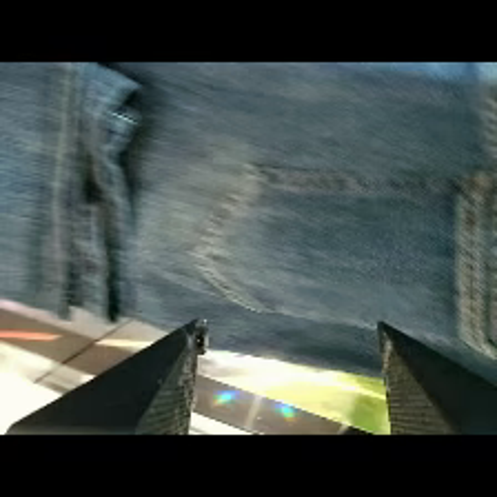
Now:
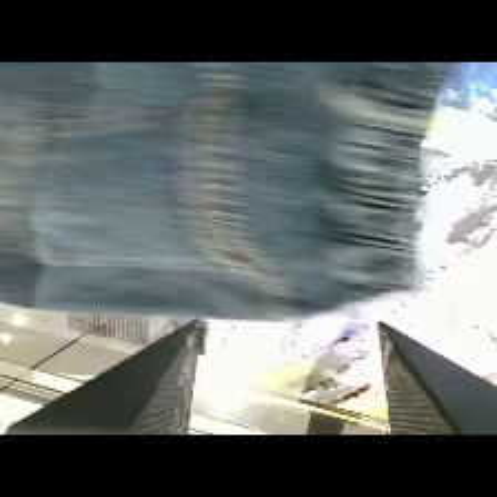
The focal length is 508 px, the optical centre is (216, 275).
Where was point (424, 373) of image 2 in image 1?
on the gripper
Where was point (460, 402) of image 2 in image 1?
on the gripper
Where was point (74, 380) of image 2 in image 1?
hidden
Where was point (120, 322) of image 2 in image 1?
hidden
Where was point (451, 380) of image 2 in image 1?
on the gripper
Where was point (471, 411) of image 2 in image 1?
on the gripper
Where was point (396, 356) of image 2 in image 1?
on the gripper
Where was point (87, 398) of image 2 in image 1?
on the gripper
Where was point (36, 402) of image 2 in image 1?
hidden
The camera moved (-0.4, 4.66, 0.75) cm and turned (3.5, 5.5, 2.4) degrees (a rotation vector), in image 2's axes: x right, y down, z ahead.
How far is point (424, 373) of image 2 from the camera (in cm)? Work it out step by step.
Match in image 1: it moves with the camera, so can't triangulate
Depth by eye ≈ 12.4 cm
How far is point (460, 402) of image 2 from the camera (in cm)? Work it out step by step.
Match in image 1: it moves with the camera, so can't triangulate
Depth by eye ≈ 10.9 cm
